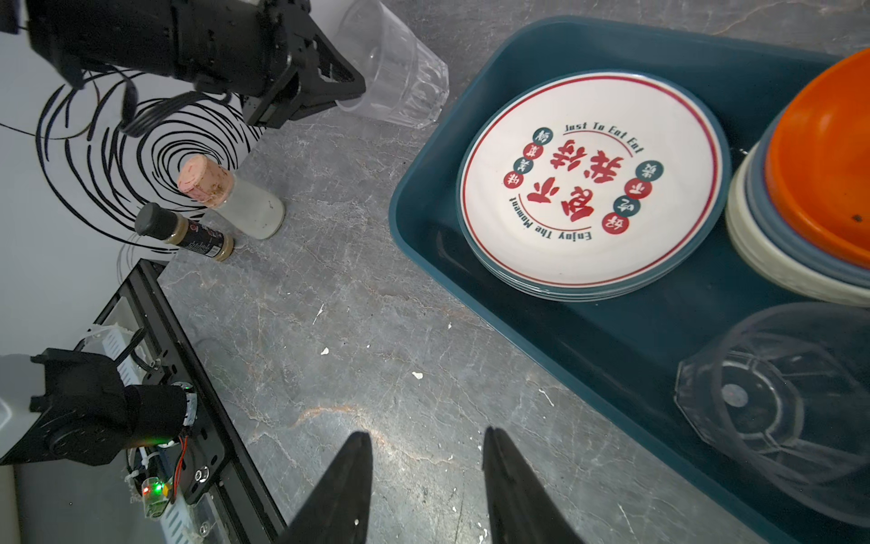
Prompt: Which way and how far, horizontally and vertically, to line the fingers up with the blue bowl near (776, 235) (centimeters)? Reply in plain English.
Response: 19.8 cm right and 2.7 cm up to line up with the blue bowl near (776, 235).

Prompt: Approach-axis distance from fingertips to the dark teal plastic bin near (413, 221), please. Give it in centimeters. Reply in plain English.
Response: Around 22.7 cm to go.

Prompt: Is the cork-stoppered jar near (240, 197) or the cream bowl near (771, 273) nearer my end effector? Reply in plain English.
Response: Closer one's the cream bowl.

Prompt: How far does the dark teal plastic bin near (413, 221) sit to either side of the jaws (centimeters)? Reply in plain English.
Response: 0.8 cm left, approximately.

Prompt: How far is the blue bowl near (776, 235) from me, looking through this camera (centimeters)? Reply in plain English.
Response: 17.0 cm from the camera.

